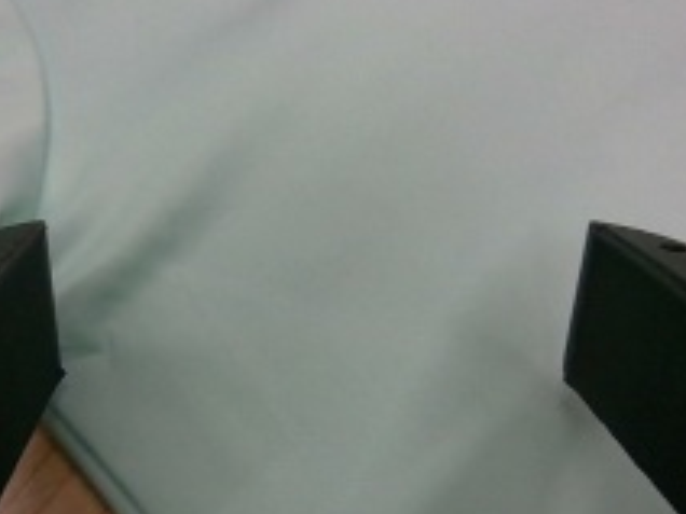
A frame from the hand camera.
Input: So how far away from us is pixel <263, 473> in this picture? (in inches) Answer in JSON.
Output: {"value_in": 3.9}
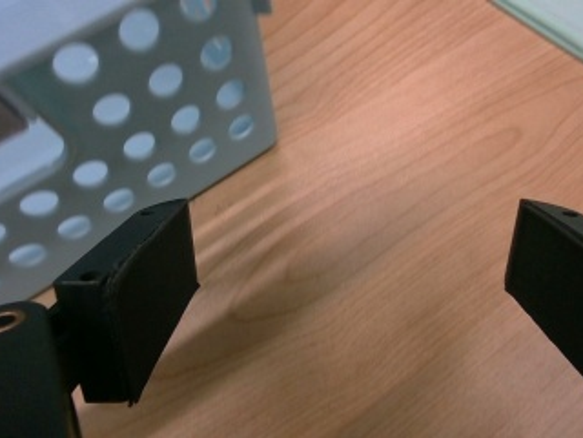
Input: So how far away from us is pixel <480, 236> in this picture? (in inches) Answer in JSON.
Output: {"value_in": 5.1}
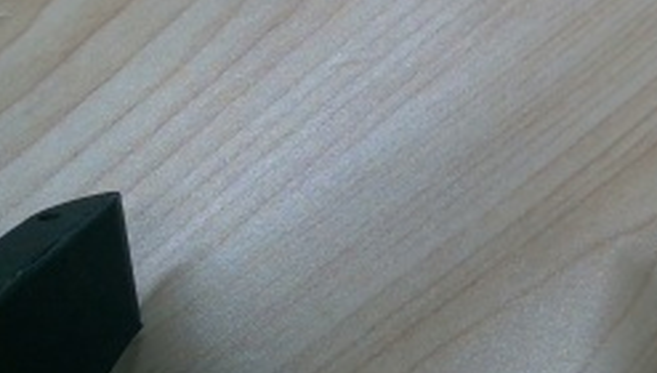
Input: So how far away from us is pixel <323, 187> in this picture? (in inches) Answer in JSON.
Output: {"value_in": 4.1}
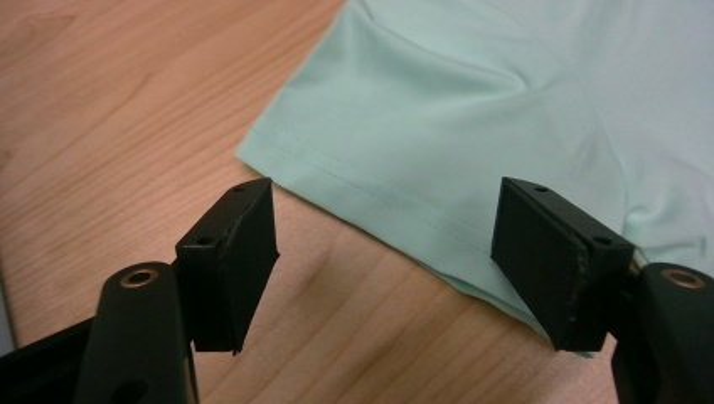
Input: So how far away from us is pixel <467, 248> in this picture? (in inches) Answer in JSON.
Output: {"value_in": 4.6}
